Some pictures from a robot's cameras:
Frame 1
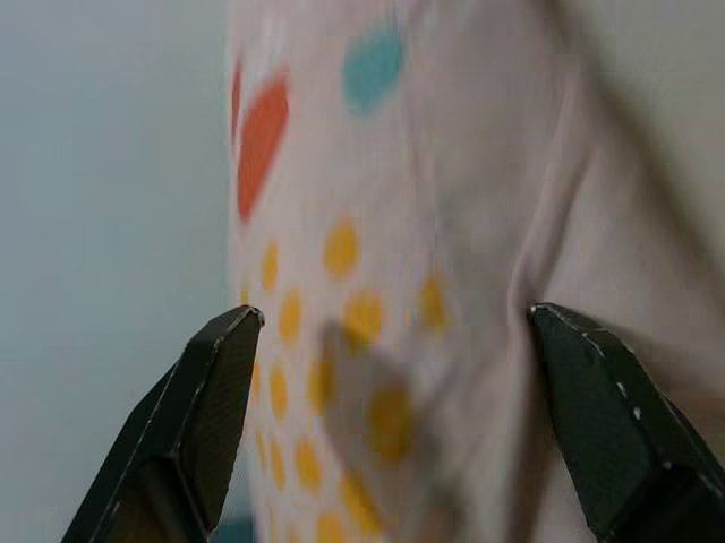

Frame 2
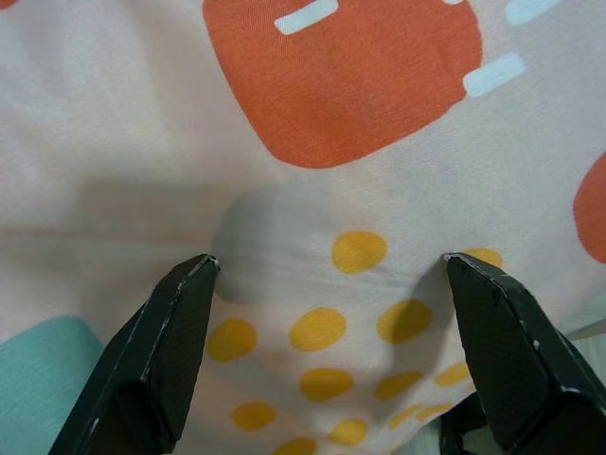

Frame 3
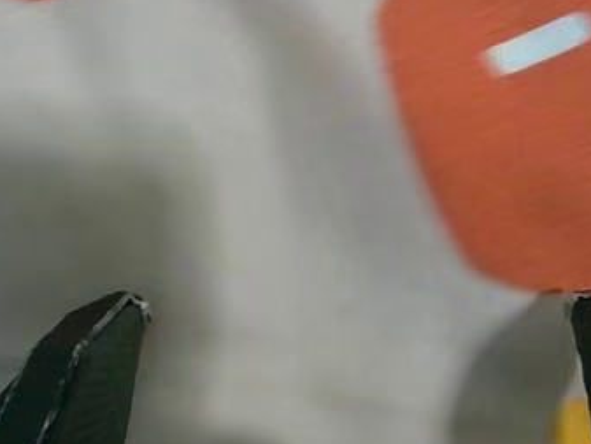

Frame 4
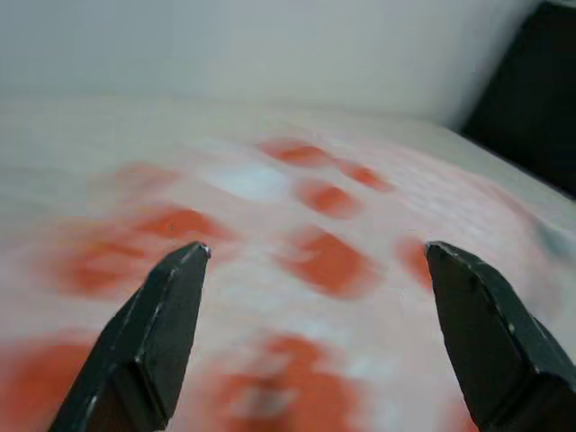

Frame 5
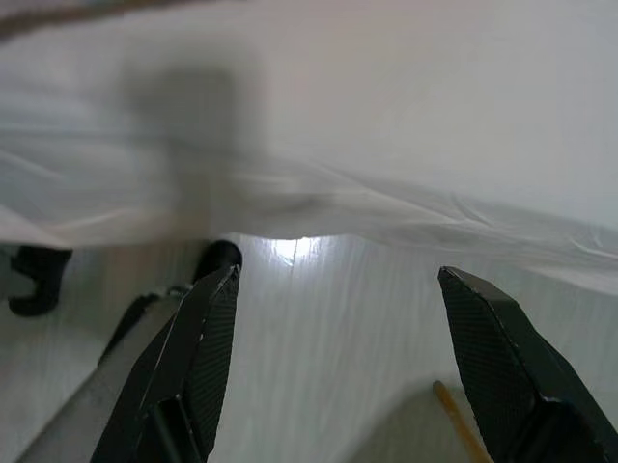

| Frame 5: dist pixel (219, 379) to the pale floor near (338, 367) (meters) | 0.691 |
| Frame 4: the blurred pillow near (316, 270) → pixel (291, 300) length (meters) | 0.029 |
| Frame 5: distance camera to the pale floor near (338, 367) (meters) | 0.735 |
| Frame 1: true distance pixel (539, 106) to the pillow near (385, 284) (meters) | 0.055 |
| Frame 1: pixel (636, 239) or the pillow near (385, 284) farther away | pillow near (385, 284) |
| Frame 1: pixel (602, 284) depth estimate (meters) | 0.096 |
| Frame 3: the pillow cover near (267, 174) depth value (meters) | 0.115 |
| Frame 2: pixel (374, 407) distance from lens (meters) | 0.132 |
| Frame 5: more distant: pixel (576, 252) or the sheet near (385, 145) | pixel (576, 252) |
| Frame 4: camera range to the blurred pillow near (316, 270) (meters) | 0.217 |
